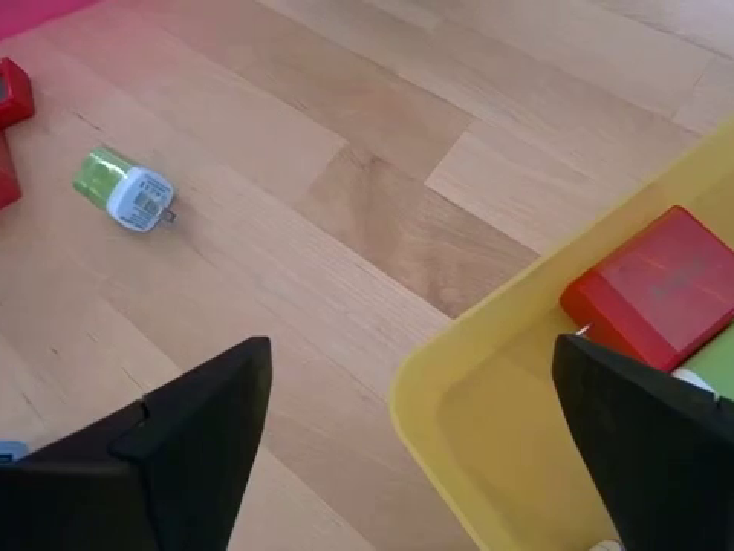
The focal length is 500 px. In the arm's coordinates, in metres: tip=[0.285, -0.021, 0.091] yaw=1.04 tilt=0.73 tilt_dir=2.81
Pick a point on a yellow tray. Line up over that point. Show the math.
Yellow tray: pixel (477, 418)
Where the gripper would land: (444, 408)
Error right in the image ≈ 0.014 m
Error up in the image ≈ -0.004 m
Image right, in the arm's axes = (cos(yaw), sin(yaw)) = (cos(1.04), sin(1.04)) = (0.506, 0.862)
Image up, in the arm's axes = (-sin(yaw), cos(yaw)) = (-0.862, 0.506)
Move = error right · image right + error up · image up = 0.014 · (0.506, 0.862) + (-0.004) · (-0.862, 0.506) = (0.011, 0.010) m
New position = tip + move = (0.285, -0.021) + (0.011, 0.010) = (0.296, -0.011) m
Length of the move = √(0.011² + 0.010²) = 0.015 m
Lined up already (within 0.02 m)? 0.015 < 0.02, so yes
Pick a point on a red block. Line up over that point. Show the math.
Red block: pixel (672, 285)
Where the gripper would land: (444, 408)
Error right in the image ≈ 0.086 m
Error up in the image ≈ 0.040 m
Image right, in the arm's axes = (cos(yaw), sin(yaw)) = (cos(1.04), sin(1.04)) = (0.506, 0.862)
Image up, in the arm's axes = (-sin(yaw), cos(yaw)) = (-0.862, 0.506)
Move = error right · image right + error up · image up = 0.086 · (0.506, 0.862) + 0.040 · (-0.862, 0.506) = (0.009, 0.094) m
New position = tip + move = (0.285, -0.021) + (0.009, 0.094) = (0.294, 0.073) m
Length of the move = √(0.009² + 0.094²) = 0.094 m
Lined up already (within 0.02 m)? 0.094 ≥ 0.02, so no
